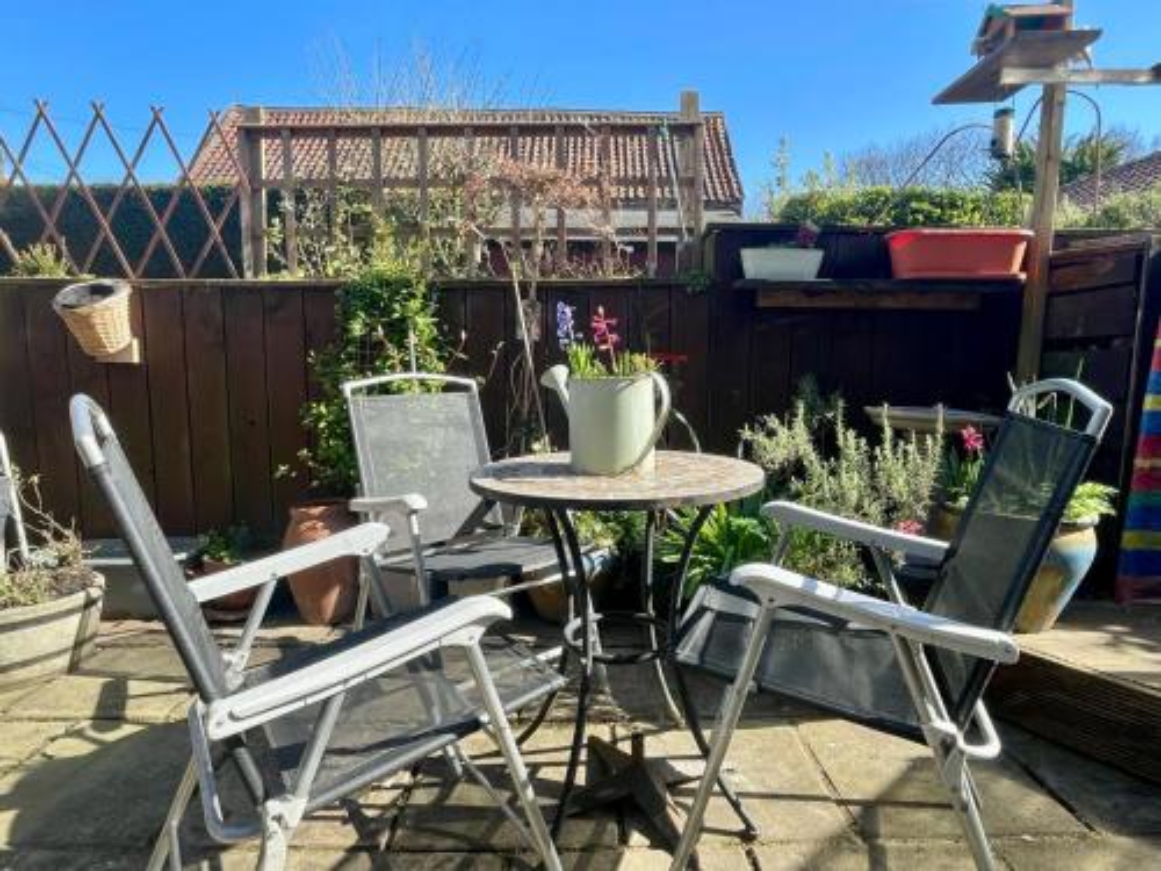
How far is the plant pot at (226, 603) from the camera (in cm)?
291.0
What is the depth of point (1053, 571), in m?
2.350
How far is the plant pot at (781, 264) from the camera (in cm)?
310.0
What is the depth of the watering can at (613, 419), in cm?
170.5
